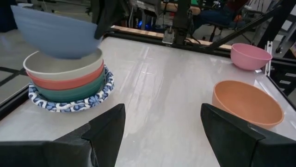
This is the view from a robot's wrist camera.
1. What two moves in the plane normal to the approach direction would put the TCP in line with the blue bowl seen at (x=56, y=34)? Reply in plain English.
16 cm to the left and 5 cm up to line up with the blue bowl seen at (x=56, y=34).
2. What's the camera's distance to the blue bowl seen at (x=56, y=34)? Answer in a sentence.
That's 24 cm.
